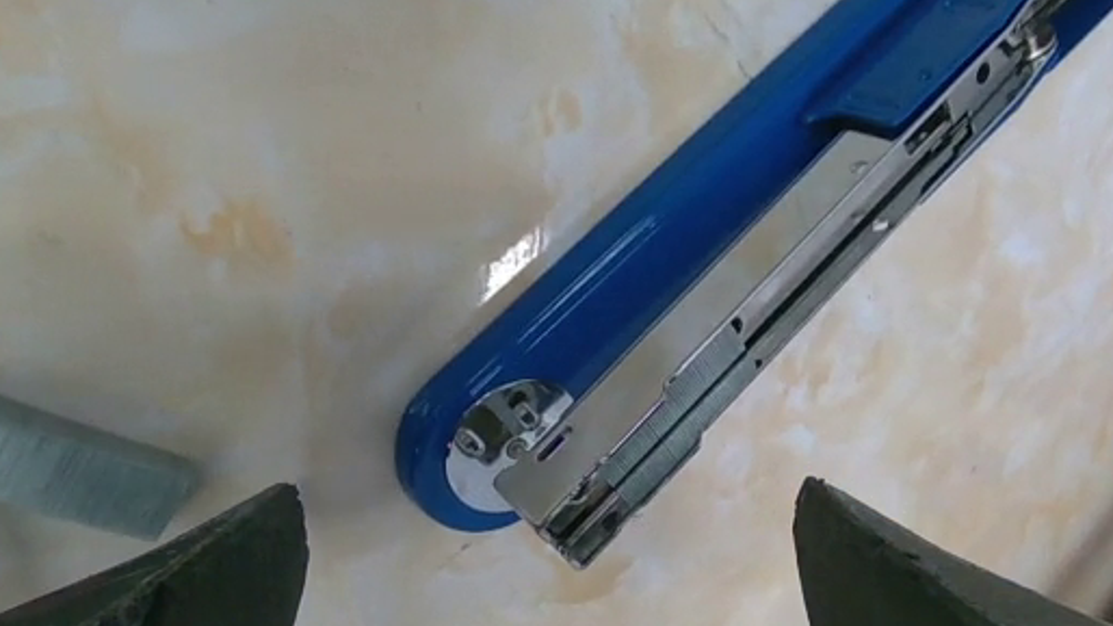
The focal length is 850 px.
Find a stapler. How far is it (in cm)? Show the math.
Pixel: (557, 423)
Edges: (741, 93), (888, 234)
Apparent size = sqrt((888 - 741)^2 + (234 - 93)^2) = 204 px
Actual size: about 3.9 cm
Depth = focal length * actual size / apparent size = 850 * 3.9 / 204 = 16.2 cm
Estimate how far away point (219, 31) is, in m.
0.117
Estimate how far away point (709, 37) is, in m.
0.156
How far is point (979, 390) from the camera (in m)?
0.252
